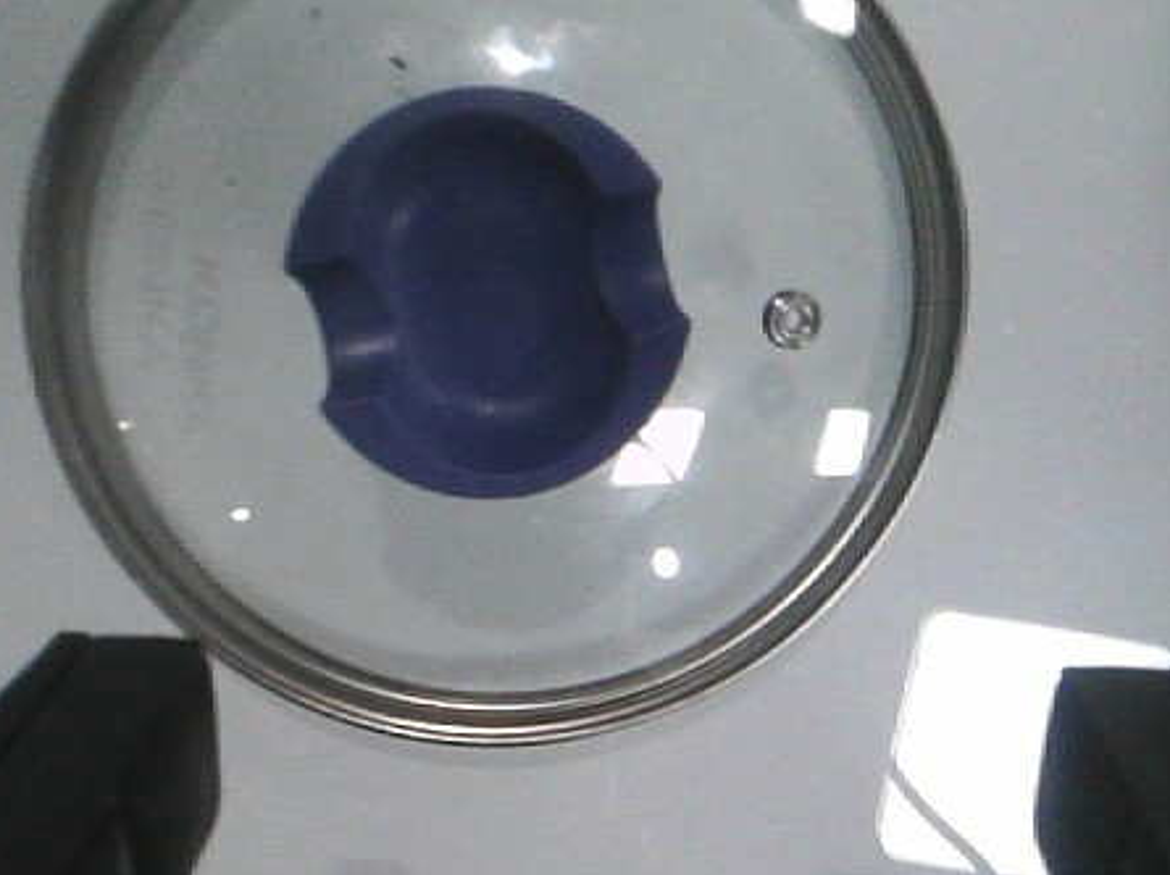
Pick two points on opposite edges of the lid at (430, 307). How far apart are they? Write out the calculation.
Real size ~ 17.9 cm
Edges: (27, 307), (960, 307)
Size in pixels = 960 - 27 = 933 px
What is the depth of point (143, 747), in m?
0.089
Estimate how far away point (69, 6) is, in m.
0.245
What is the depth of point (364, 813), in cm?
26.1
